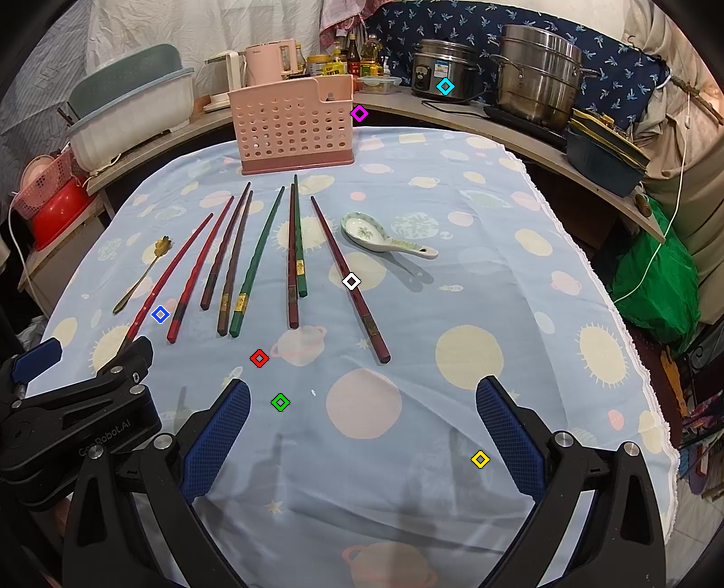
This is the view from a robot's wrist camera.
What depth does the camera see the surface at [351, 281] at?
23.7 cm
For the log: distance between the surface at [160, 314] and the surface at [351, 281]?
18.8 cm
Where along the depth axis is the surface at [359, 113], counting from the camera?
78.8 cm
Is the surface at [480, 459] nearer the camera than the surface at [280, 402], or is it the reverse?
the surface at [480, 459]
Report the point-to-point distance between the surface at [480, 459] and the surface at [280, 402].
13.2 cm
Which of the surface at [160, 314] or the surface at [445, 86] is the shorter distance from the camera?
the surface at [160, 314]
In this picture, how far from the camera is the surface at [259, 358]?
19.3 cm
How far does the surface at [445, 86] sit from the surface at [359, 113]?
34.3 cm
